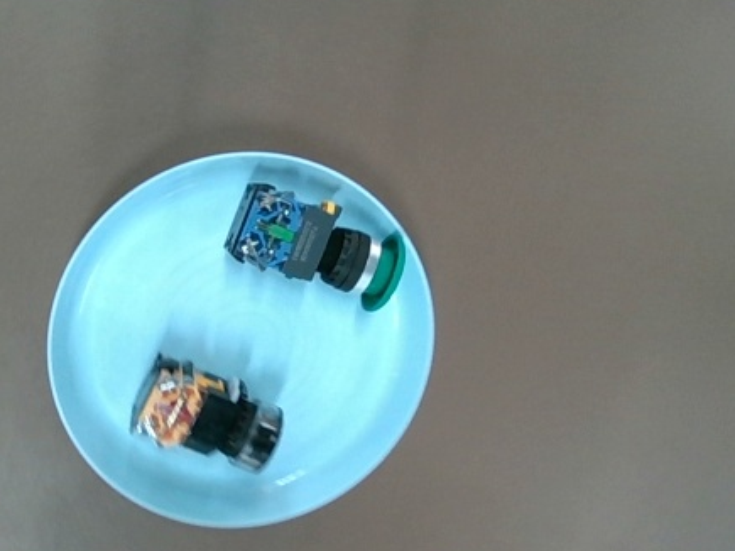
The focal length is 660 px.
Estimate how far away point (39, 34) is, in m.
0.268
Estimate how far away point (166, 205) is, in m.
0.295
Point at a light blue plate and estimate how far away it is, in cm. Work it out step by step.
Location: (151, 284)
Opposite edges: (49, 339), (433, 339)
Apparent size = 433 - 49 = 384 px
Actual size ≈ 18.3 cm
Depth = focal length × actual size / apparent size = 660 × 18.3 / 384 = 31.5 cm
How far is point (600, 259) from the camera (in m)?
0.367
